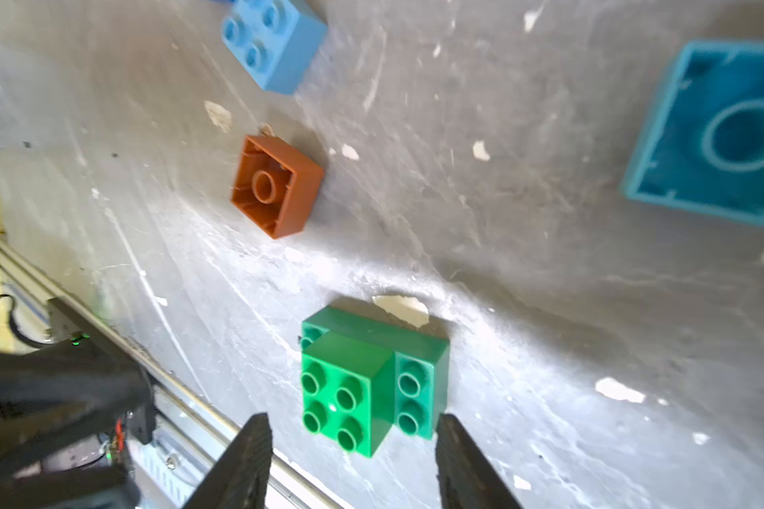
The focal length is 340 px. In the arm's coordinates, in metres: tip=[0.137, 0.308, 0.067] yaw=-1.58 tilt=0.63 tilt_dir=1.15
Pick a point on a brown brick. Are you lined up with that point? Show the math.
Brown brick: pixel (276, 188)
Going straight down, the gripper lands at: (408, 362)
Offset right in the image: about -0.061 m
Offset up in the image: about 0.058 m
Image right, in the arm's axes = (cos(yaw), sin(yaw)) = (cos(-1.58), sin(-1.58)) = (-0.009, -1.000)
Image up, in the arm's axes = (-sin(yaw), cos(yaw)) = (1.000, -0.009)
Move = offset right * image right + offset up * image up = -0.061 * (-0.009, -1.000) + 0.058 * (1.000, -0.009) = (0.059, 0.060) m
New position = tip + move = (0.137, 0.308) + (0.059, 0.060) = (0.196, 0.368) m
Distance to move = sqrt(0.059^2 + 0.060^2) = 0.084 m
Lined up (within 0.02 m)? 0.084 >= 0.02, so no
